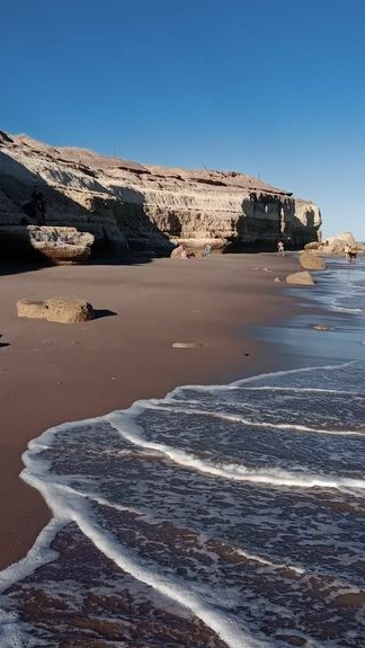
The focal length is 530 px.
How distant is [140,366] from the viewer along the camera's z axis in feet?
18.1

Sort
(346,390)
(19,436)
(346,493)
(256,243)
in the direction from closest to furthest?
(346,493) < (19,436) < (346,390) < (256,243)

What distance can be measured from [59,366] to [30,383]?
2.02 ft

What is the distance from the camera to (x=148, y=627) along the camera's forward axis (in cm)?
174

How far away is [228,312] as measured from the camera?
10.0 m

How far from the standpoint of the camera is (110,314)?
8.61m

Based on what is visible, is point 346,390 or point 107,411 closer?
point 107,411

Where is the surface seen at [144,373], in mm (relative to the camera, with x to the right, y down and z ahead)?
(-374, 497, 5276)

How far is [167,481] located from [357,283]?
708 inches

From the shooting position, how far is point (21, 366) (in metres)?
5.23

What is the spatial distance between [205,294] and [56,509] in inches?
404

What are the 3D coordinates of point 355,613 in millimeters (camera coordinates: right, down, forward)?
(610, 1021, 1825)

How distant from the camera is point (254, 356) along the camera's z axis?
20.9 ft

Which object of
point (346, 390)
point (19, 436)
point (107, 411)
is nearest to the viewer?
point (19, 436)

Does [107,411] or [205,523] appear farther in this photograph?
[107,411]

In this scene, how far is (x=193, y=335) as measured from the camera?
7.39 metres

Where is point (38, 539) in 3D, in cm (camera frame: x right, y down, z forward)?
(-61, 92, 227)

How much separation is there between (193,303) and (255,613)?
9039 millimetres

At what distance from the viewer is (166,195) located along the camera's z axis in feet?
123

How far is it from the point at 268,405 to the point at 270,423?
49 cm

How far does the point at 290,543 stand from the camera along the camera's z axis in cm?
230

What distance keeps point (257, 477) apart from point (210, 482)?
29 cm
